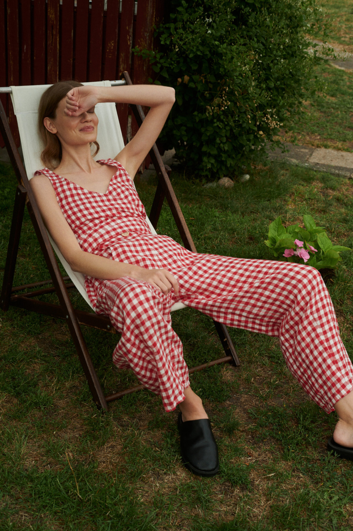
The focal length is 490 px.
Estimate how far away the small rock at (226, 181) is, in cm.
476.6
